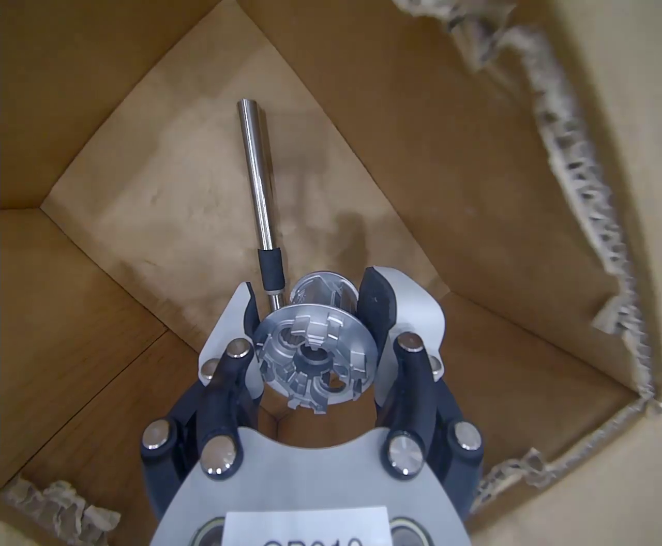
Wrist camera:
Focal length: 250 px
Seen from the camera, the silver flanged metal spool at (x=310, y=354) lies at a depth of 10 cm.
Relative to the camera, the rod at (x=256, y=170) sits at a depth of 18 cm.
From the viewpoint of this photo, the point at (x=363, y=107) is 14 cm away.
The Euclidean distance from the silver flanged metal spool at (x=310, y=354) to the rod at (x=256, y=170) measures 14 cm.
